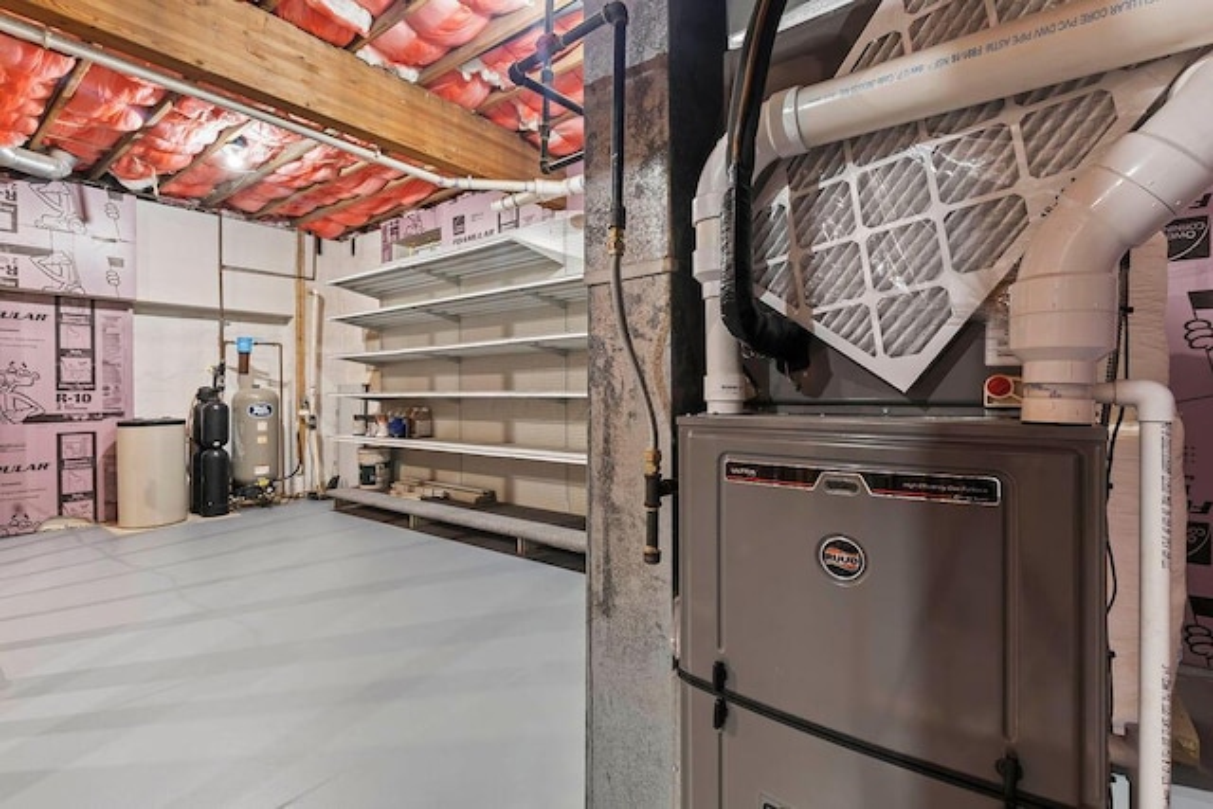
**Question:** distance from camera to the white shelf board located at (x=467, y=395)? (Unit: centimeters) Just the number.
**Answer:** 434.1

